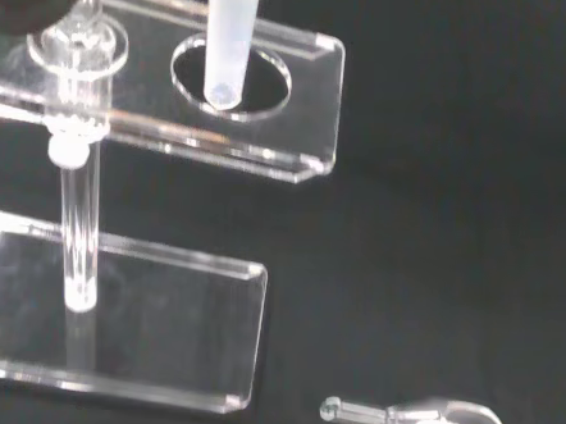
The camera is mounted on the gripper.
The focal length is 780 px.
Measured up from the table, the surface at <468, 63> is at 0.000 meters.
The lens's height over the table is 0.388 meters.
